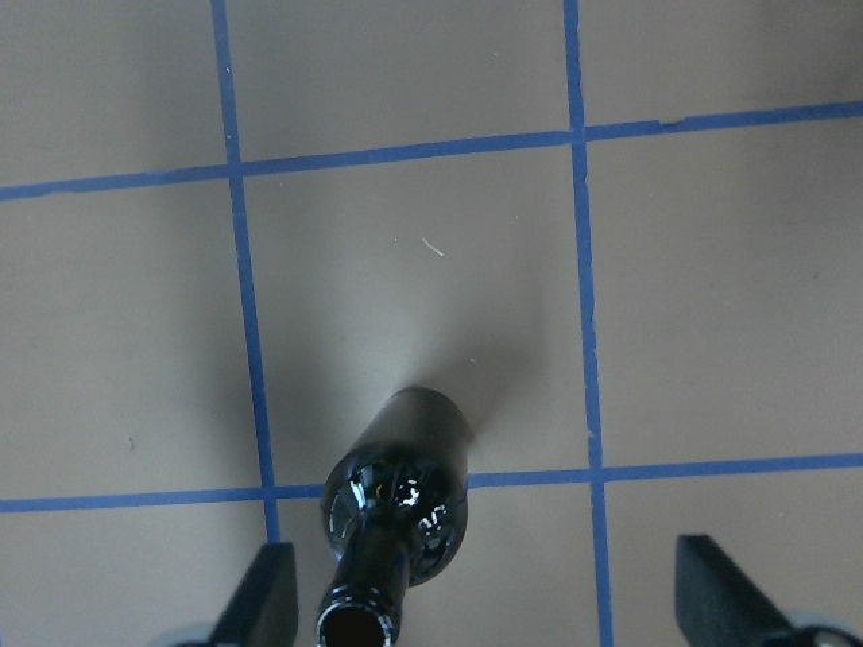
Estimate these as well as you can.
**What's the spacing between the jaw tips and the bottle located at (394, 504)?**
About 12.5 centimeters.

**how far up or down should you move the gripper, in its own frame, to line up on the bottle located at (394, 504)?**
3.3 centimeters down.

